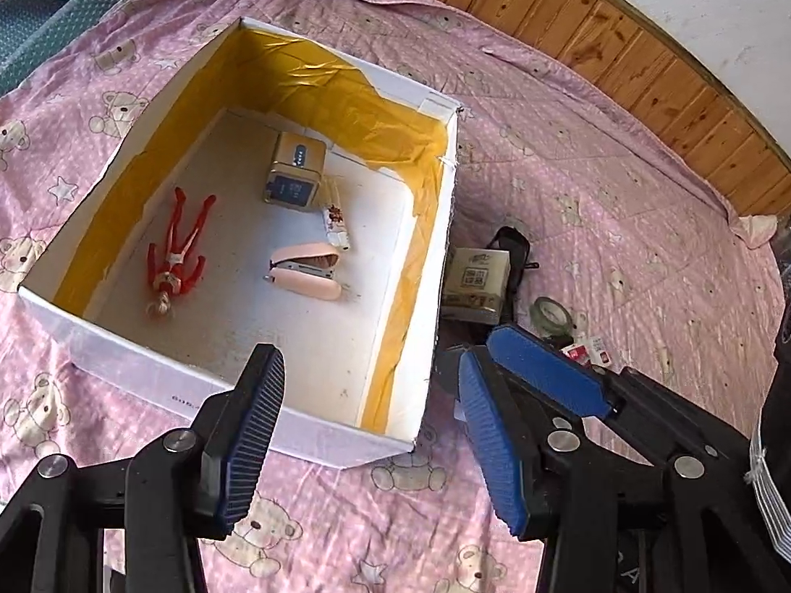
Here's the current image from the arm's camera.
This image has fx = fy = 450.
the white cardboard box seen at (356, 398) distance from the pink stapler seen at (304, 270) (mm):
112
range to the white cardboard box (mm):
335
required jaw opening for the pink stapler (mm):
53
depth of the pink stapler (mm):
360
